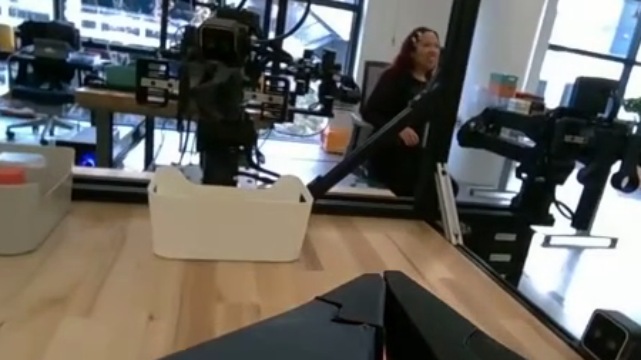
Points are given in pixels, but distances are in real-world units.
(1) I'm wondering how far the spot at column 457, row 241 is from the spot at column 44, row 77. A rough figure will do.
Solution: Looks like 13 feet.
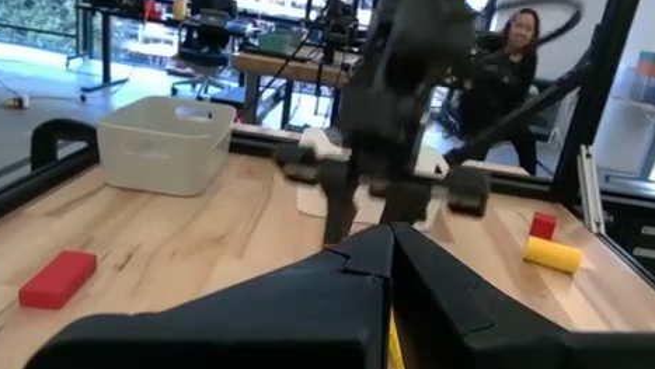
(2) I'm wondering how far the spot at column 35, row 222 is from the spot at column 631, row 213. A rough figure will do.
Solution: Looks like 3 feet.
